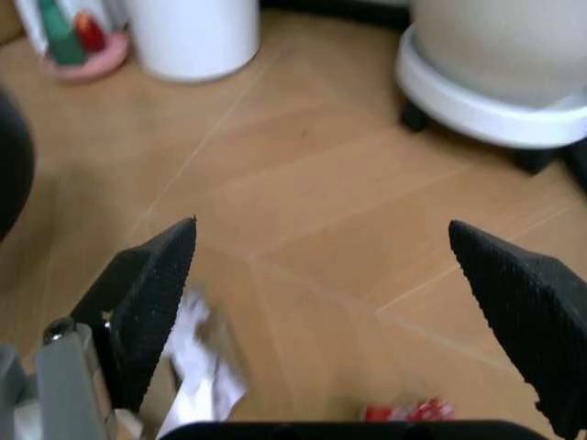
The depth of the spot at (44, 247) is 47.0 cm.
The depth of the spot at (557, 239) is 47.5 cm.
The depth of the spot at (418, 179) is 55.8 cm.
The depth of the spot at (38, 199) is 53.1 cm.
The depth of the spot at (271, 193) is 53.6 cm.
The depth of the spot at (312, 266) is 44.8 cm.
